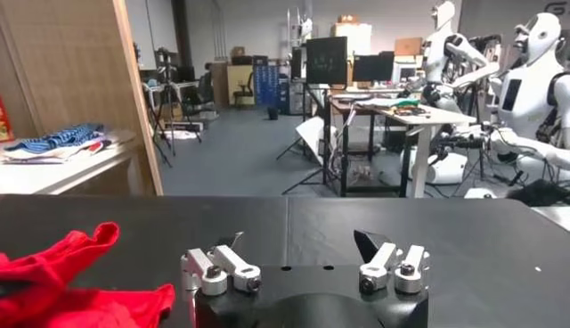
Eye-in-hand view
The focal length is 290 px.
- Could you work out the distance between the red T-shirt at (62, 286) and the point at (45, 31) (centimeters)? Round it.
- 148 cm
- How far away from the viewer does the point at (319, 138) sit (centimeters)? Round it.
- 343 cm
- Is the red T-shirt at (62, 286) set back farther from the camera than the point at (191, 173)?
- no
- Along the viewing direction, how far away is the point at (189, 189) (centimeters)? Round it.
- 275 cm
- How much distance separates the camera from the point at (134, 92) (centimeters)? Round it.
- 101 cm
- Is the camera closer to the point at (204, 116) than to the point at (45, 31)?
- no
